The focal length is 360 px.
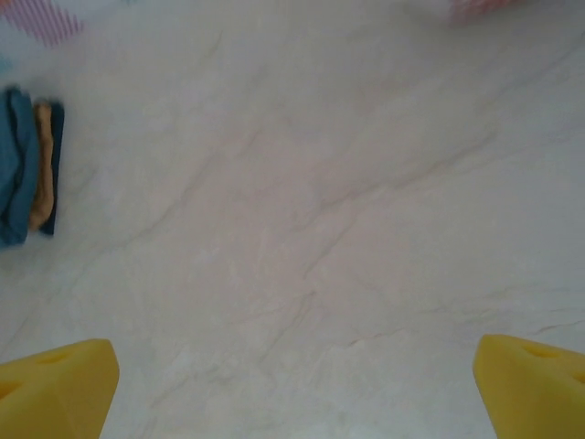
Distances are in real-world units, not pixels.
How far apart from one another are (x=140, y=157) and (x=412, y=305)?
1.181 ft

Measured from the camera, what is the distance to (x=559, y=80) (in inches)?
10.30

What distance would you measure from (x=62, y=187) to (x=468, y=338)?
1.773 feet

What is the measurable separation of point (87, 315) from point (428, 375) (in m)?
0.41

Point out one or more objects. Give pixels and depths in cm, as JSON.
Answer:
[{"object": "tan t-shirt", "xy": [44, 169], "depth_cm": 50.1}]

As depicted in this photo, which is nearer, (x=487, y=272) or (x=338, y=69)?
(x=487, y=272)

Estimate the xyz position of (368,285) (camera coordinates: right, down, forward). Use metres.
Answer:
(0.068, 0.055, 0.305)

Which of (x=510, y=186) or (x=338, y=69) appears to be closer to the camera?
(x=510, y=186)

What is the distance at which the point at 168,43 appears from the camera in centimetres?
45.3

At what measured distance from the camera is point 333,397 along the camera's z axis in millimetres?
306

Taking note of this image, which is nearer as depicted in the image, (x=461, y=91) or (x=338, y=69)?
(x=461, y=91)

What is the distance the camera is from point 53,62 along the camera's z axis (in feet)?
1.86

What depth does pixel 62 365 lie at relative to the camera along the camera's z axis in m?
0.08

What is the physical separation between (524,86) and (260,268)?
0.878 feet

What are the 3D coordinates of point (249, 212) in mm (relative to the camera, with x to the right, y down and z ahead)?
(-40, -8, 367)

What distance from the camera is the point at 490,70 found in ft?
0.93

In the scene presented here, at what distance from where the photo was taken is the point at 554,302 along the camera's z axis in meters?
0.25

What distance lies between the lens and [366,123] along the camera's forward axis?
1.063 ft
